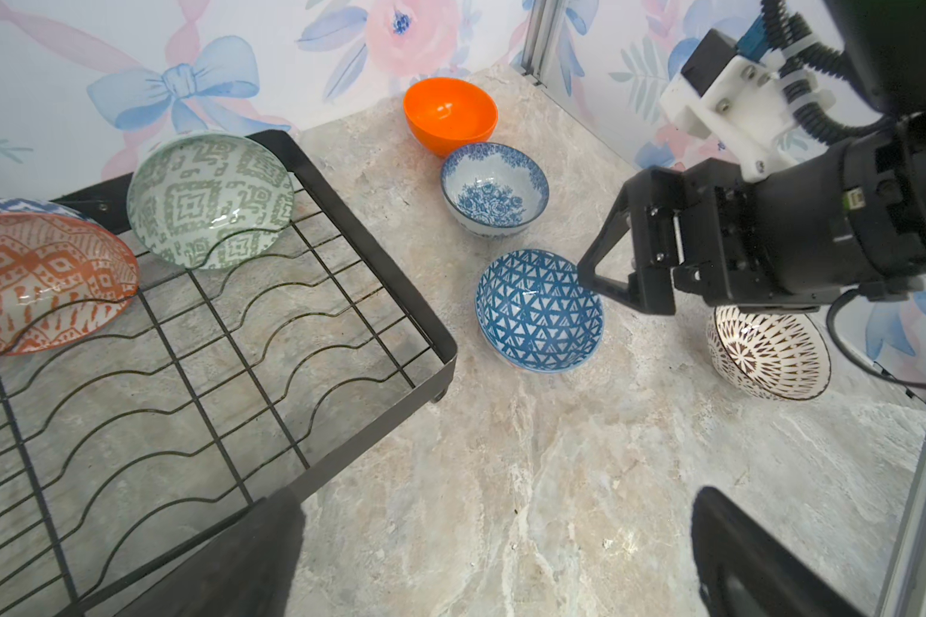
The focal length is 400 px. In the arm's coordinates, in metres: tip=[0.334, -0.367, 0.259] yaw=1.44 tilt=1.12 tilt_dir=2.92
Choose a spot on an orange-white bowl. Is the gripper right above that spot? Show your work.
Orange-white bowl: pixel (26, 278)
Spot straight below the gripper: (436, 574)
Gap right in the picture: about -0.326 m
Gap up in the picture: about 0.174 m
Picture right, in the arm's axes = (cos(yaw), sin(yaw)) = (cos(1.44), sin(1.44)) = (0.130, 0.991)
Picture up, in the arm's axes = (-sin(yaw), cos(yaw)) = (-0.991, 0.130)
Move = gap right * picture right + gap up * picture up = -0.326 * (0.130, 0.991) + 0.174 * (-0.991, 0.130) = (-0.215, -0.300) m
Goal = tip + move = (0.334, -0.367) + (-0.215, -0.300) = (0.119, -0.667) m
Distance to move = sqrt((-0.215)^2 + (-0.300)^2) = 0.369 m
Lined up (within 0.02 m)? 0.369 >= 0.02, so no
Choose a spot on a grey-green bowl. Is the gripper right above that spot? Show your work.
Grey-green bowl: pixel (210, 199)
Spot straight below the gripper: (436, 574)
Gap right in the picture: about -0.231 m
Gap up in the picture: about 0.266 m
Picture right, in the arm's axes = (cos(yaw), sin(yaw)) = (cos(1.44), sin(1.44)) = (0.130, 0.991)
Picture up, in the arm's axes = (-sin(yaw), cos(yaw)) = (-0.991, 0.130)
Move = gap right * picture right + gap up * picture up = -0.231 * (0.130, 0.991) + 0.266 * (-0.991, 0.130) = (-0.294, -0.194) m
Goal = tip + move = (0.334, -0.367) + (-0.294, -0.194) = (0.040, -0.561) m
Distance to move = sqrt((-0.294)^2 + (-0.194)^2) = 0.352 m
Lined up (within 0.02 m)? 0.352 >= 0.02, so no
